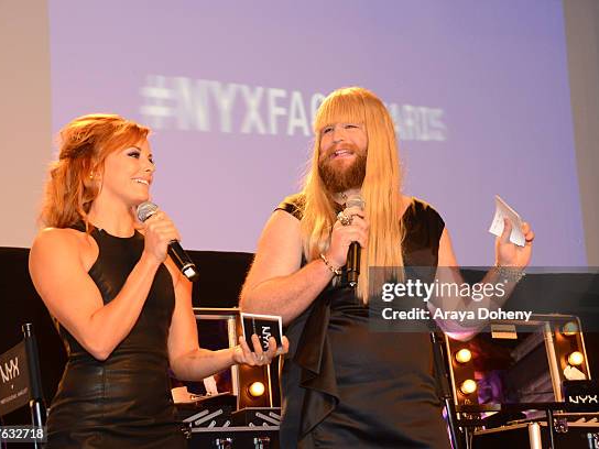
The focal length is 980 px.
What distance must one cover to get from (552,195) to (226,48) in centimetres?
182

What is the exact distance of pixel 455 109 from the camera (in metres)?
4.93

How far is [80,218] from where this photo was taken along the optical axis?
253 cm

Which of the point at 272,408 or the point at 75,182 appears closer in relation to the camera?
the point at 75,182

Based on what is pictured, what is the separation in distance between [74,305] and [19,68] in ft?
7.88

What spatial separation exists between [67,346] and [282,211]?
2.03 feet

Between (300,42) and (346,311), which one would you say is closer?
(346,311)

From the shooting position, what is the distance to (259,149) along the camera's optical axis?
182 inches

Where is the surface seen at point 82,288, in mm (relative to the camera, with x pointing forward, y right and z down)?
(2329, -514, 152)

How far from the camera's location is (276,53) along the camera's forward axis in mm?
4704

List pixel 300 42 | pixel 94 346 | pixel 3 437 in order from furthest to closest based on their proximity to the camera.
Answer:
pixel 300 42 > pixel 3 437 > pixel 94 346

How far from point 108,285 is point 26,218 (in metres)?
2.13

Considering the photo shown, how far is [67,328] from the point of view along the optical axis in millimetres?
2341

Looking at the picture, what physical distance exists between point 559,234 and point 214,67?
194 cm

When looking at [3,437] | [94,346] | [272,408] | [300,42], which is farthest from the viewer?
[300,42]

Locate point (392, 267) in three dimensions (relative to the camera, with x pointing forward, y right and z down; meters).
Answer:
(2.39, 0.23, 0.11)

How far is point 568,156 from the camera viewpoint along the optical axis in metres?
5.16

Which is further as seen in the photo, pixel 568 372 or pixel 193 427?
pixel 568 372

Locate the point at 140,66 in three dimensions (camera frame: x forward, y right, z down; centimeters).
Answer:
(444, -72, -71)

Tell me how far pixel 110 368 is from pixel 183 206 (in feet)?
7.24

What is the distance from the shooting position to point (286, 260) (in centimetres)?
239

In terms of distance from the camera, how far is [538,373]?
179 inches

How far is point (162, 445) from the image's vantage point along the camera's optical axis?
2.29m
